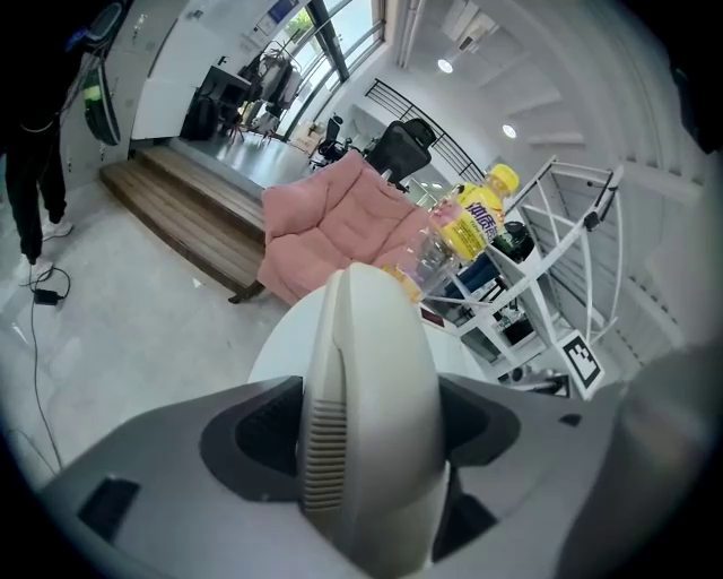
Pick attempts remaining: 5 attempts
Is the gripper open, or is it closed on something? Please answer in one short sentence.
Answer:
The gripper is closed on a pale, smooth object.
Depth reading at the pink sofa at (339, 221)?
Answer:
about 0.87m
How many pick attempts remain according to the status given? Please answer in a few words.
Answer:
5 attempts
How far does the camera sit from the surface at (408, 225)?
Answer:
about 0.93m
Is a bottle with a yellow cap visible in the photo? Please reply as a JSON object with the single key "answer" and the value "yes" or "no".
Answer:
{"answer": "yes"}
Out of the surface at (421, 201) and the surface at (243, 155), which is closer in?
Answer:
the surface at (243, 155)
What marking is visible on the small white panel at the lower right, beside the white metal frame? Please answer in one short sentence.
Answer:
The panel bears a black-and-white square marker pattern.
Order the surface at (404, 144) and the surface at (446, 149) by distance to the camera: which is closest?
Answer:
the surface at (404, 144)
